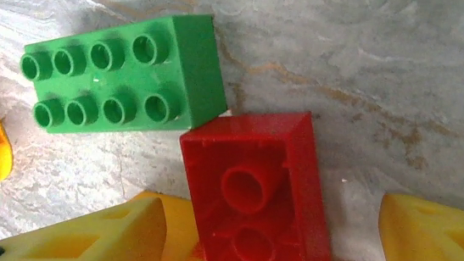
1. Which way should the eight-stud green brick at (124, 74) slide to get farther from the centre of the photo, left or right?
left
2. If the items were listed from top to bottom as they appear in the image, would the eight-stud green brick at (124, 74) come after the upturned red brick at (255, 205)?
no
3. If I'm facing the camera, should I look to my right or left of the eight-stud green brick at (124, 74) to find the upturned red brick at (255, 205)?
left
